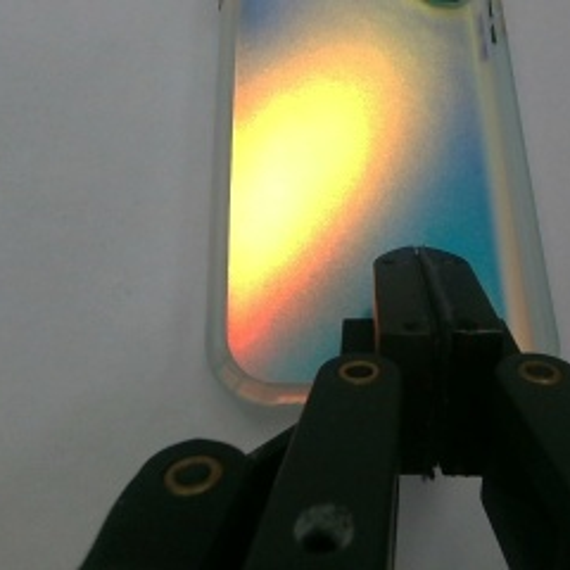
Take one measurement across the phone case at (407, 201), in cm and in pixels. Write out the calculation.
True span ≈ 8.1 cm
Edge pixels: (217, 201), (533, 201)
Span in the image = 533 − 217 = 316 px
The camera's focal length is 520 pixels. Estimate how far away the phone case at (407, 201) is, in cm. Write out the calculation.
Distance from the camera = focal length × true span ÷ span in the image = 520 × 8.1 ÷ 316 = 13.3 cm
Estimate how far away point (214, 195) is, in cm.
11.4
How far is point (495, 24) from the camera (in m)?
0.155
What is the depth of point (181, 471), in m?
0.055
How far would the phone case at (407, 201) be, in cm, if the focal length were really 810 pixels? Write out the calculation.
Distance from the camera = focal length × true span ÷ span in the image = 810 × 8.1 ÷ 316 = 20.8 cm
